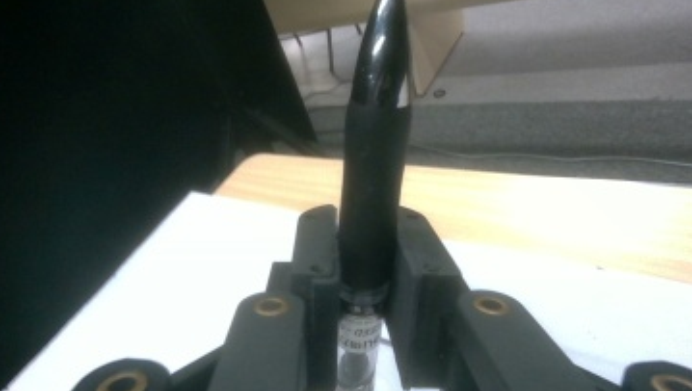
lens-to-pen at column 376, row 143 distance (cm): 8.0
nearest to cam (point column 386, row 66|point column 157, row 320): point column 386, row 66
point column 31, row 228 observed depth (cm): 91.3
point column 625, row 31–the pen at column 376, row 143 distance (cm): 200.6
